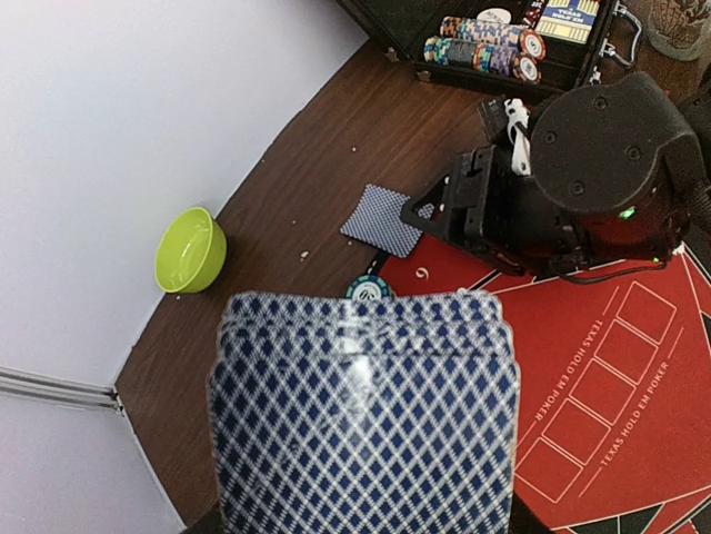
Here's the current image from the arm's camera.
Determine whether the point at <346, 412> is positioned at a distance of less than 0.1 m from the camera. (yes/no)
yes
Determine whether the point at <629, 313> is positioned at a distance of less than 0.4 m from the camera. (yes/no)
yes
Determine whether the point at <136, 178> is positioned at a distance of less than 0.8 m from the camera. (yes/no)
yes
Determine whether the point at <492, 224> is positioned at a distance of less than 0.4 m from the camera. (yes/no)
yes
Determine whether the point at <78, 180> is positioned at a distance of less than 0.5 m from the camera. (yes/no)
yes
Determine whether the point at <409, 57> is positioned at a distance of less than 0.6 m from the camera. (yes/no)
yes
